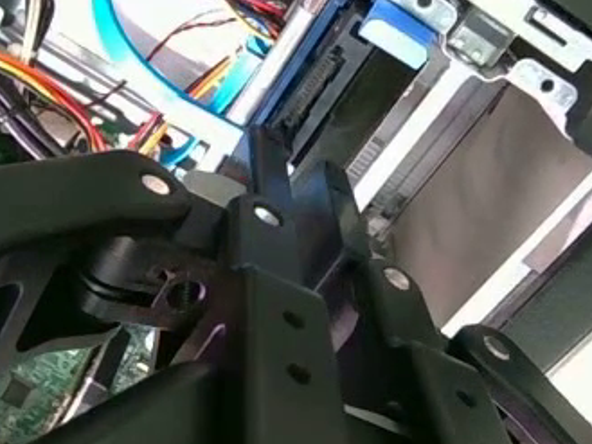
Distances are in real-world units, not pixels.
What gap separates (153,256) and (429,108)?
0.318ft

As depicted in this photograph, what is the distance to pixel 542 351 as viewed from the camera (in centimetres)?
18.8

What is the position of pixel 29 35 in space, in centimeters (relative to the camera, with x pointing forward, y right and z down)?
(26.7, -10.3, -7.2)

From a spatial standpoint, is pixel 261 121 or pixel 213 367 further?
pixel 261 121

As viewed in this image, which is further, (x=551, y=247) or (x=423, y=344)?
(x=551, y=247)

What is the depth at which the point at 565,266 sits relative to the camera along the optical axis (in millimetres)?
177

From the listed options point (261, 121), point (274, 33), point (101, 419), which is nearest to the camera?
point (101, 419)

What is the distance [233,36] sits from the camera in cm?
32.8

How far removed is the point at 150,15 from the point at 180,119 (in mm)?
171

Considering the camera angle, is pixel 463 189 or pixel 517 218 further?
pixel 463 189

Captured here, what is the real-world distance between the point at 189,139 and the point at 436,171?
0.128 m

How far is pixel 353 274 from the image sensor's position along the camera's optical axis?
0.129 meters

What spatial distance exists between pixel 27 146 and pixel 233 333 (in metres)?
0.211

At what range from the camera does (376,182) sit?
0.191 m

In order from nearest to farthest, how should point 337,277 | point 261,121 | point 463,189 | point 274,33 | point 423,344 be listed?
1. point 423,344
2. point 337,277
3. point 261,121
4. point 274,33
5. point 463,189

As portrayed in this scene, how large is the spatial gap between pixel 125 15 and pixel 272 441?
0.952ft

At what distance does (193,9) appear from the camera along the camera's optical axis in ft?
1.059

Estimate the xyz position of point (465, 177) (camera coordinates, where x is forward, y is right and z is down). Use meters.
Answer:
(0.309, 0.071, -0.019)

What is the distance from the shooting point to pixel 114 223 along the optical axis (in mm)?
100

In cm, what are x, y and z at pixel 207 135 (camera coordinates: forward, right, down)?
(17.6, -2.2, -2.1)

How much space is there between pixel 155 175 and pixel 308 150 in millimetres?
80

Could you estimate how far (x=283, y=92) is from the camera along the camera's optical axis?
0.188m

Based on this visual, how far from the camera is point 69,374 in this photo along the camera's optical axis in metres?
0.407
